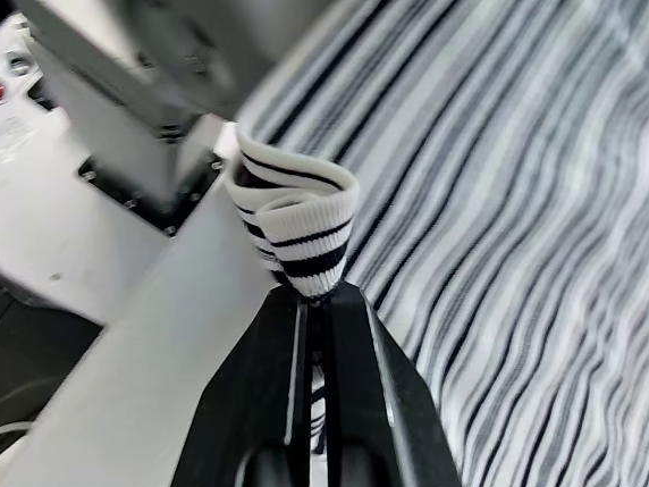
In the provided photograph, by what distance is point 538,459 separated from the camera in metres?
0.154

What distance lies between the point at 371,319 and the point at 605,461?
0.641 ft

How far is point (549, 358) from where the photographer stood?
0.521ft

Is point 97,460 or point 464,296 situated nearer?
point 97,460

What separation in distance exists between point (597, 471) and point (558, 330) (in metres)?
0.081

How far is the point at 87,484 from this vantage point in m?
0.105

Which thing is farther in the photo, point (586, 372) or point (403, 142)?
point (586, 372)

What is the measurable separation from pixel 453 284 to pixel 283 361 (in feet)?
0.315

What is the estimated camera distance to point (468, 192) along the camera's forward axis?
0.138m

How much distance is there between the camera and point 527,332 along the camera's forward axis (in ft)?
0.502

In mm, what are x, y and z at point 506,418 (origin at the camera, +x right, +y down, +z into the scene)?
(80, 77, 149)

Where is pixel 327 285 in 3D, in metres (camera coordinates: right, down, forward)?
(0.001, 0.009, 0.076)

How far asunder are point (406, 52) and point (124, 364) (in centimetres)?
14.2

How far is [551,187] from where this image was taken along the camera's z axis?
157mm

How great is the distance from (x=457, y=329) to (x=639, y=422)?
5.64 inches

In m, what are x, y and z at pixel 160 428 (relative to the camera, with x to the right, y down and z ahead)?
(-0.056, 0.064, 0.114)

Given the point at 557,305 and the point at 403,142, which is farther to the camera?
the point at 557,305

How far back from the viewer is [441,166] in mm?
132

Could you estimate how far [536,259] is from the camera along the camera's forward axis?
0.155 m

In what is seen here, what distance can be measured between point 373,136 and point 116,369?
11.7 centimetres

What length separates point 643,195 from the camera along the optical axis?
180mm
